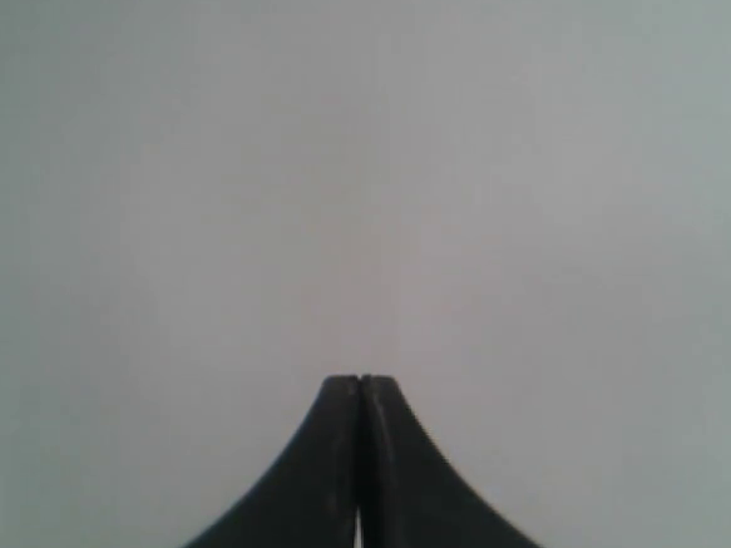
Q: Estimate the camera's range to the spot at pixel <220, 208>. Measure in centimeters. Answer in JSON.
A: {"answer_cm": 70.8}
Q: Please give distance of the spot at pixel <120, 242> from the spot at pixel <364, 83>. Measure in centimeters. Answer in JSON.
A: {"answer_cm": 33.5}
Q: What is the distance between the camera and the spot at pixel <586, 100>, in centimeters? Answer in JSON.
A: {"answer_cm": 67.3}
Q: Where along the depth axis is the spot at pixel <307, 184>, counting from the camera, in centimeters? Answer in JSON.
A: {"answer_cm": 69.8}
